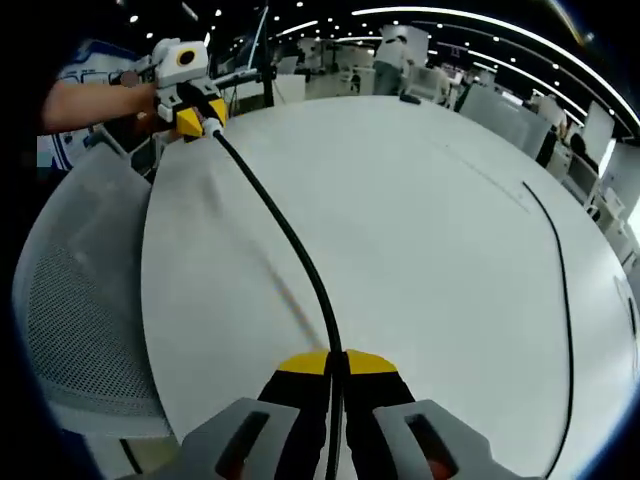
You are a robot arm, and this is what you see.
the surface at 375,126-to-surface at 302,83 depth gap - 112 cm.
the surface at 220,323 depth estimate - 15 cm.
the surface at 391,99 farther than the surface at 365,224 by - 50 cm.
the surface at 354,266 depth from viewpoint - 19 cm.
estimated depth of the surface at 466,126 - 58 cm.
